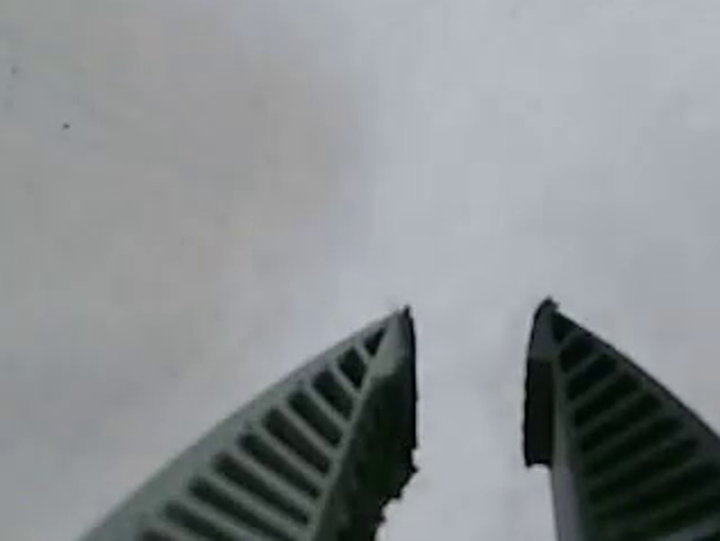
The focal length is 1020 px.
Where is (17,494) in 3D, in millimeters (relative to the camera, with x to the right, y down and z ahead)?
(-53, 34, 171)

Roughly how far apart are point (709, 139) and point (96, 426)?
0.115 metres

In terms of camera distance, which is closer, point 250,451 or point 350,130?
point 250,451

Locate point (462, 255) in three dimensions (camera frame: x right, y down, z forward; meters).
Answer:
(0.018, -0.002, 0.176)

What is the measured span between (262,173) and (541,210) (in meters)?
0.049

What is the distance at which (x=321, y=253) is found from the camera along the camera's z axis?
0.176 metres

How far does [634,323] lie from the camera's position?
0.577ft

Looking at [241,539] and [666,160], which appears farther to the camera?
[666,160]

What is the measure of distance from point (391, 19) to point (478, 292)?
0.167ft

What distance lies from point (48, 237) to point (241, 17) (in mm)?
49

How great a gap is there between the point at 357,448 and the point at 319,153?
0.263 feet

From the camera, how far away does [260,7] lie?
7.06 inches

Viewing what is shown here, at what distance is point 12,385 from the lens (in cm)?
17.2

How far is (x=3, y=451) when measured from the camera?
17.1 cm

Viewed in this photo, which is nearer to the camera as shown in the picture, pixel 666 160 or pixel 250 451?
pixel 250 451

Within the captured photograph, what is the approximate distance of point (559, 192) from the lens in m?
0.178

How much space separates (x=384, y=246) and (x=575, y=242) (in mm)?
33

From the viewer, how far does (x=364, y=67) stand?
0.179 metres

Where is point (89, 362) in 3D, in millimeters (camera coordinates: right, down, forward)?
(-43, 14, 173)

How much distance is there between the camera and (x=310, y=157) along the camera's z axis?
0.177 meters

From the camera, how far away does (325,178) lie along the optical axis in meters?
0.177
